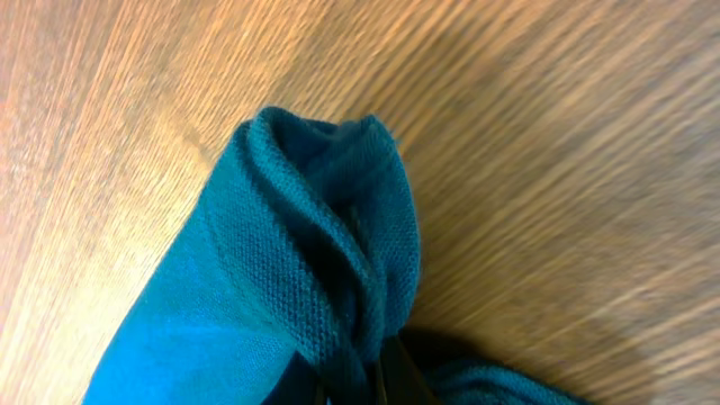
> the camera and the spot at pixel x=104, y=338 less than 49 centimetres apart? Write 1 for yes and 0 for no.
1
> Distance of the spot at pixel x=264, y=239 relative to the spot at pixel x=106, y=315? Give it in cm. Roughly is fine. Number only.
19
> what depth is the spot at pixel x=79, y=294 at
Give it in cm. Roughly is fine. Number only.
22
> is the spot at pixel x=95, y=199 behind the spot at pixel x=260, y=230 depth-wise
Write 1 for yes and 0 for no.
1
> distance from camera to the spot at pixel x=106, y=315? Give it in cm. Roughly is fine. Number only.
21
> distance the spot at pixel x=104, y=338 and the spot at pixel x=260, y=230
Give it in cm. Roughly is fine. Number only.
20
